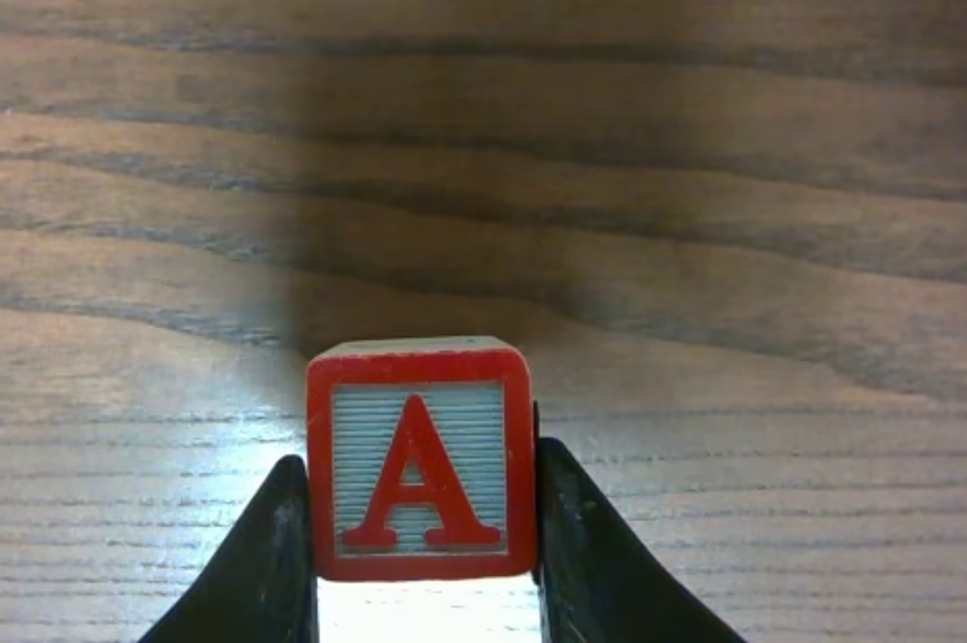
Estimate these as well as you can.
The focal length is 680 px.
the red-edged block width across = 2.9 centimeters
